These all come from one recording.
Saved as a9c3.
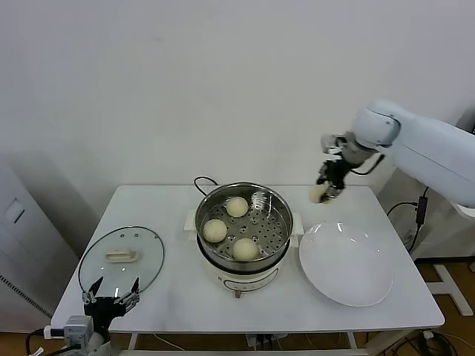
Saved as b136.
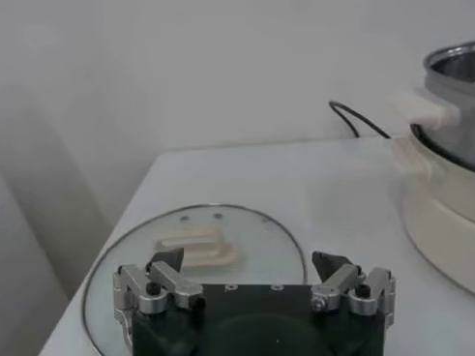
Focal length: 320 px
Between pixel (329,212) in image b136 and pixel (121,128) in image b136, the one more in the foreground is pixel (329,212) in image b136.
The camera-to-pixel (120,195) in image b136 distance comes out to 81.1 cm.
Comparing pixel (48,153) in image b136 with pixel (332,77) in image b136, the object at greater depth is pixel (48,153) in image b136.
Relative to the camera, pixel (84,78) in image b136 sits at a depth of 66.4 cm.
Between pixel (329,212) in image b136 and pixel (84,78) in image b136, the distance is 56.1 cm.
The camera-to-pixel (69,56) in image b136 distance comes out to 64.3 cm.
